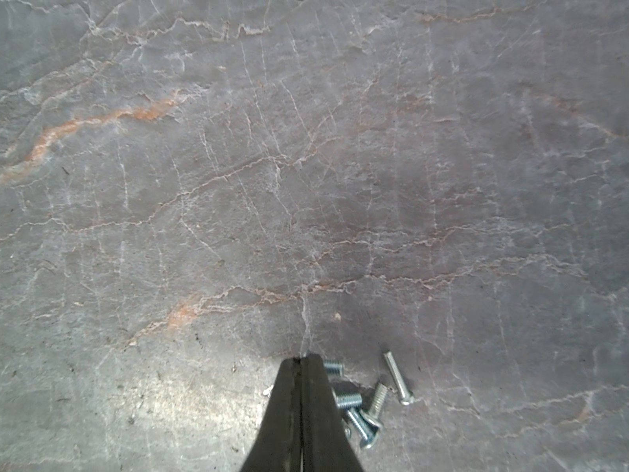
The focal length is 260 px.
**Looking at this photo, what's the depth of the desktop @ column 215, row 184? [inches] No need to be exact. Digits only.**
5

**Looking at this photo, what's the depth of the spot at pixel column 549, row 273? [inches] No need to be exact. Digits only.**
5

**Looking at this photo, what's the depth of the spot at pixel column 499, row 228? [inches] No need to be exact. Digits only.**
5

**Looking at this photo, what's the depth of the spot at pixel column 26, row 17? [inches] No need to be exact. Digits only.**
5

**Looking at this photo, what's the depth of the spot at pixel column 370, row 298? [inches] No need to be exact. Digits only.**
5

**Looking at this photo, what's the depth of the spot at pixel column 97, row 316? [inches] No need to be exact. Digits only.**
5

